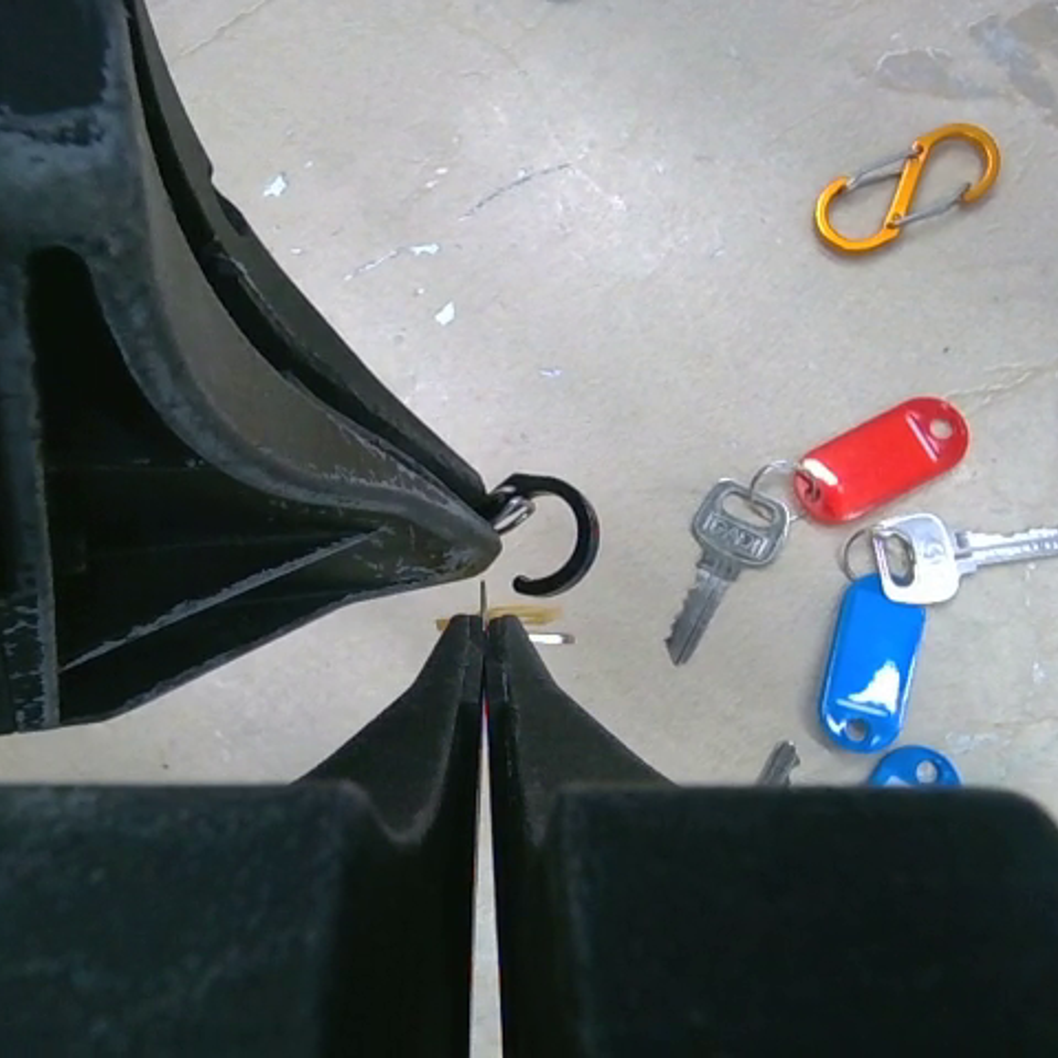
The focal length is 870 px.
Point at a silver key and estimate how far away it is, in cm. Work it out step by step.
Location: (737, 545)
Endpoints: (673, 660), (757, 492)
Size in pixels = √((757 − 673)² + (660 − 492)²) = 188 px
Actual size ≈ 5.2 cm
Depth = focal length × actual size ÷ size in pixels = 870 × 5.2 ÷ 188 = 24.1 cm
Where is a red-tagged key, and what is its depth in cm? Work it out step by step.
Location: (913, 441)
Endpoints: (800, 501), (962, 417)
Size in pixels = √((962 − 800)² + (501 − 417)²) = 182 px
Actual size ≈ 4.9 cm
Depth = focal length × actual size ÷ size in pixels = 870 × 4.9 ÷ 182 = 23.4 cm
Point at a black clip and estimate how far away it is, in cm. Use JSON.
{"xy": [516, 494], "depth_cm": 16.2}
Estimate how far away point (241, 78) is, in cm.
27.9
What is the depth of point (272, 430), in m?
0.091
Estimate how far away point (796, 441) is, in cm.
24.2
